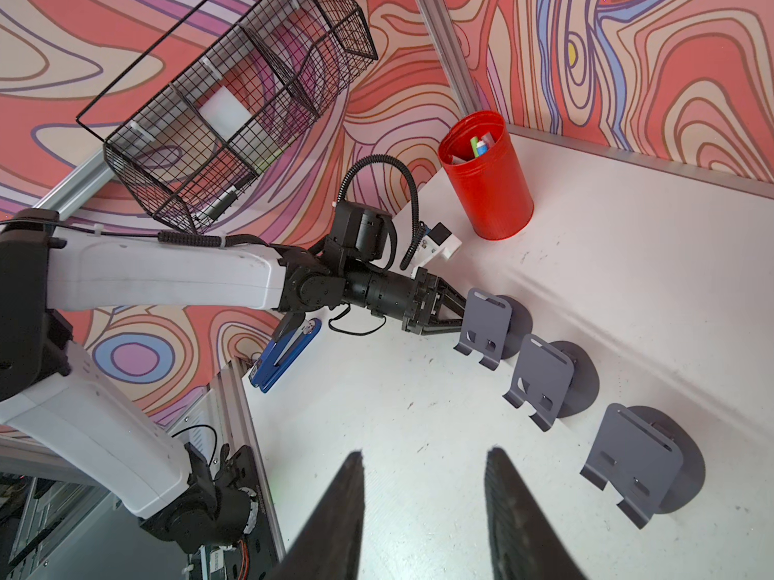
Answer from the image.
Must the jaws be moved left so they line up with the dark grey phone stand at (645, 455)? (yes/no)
no
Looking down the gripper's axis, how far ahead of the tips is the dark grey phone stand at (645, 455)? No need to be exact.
13 cm
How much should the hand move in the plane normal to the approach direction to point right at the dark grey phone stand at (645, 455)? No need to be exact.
right by 17 cm, down by 16 cm
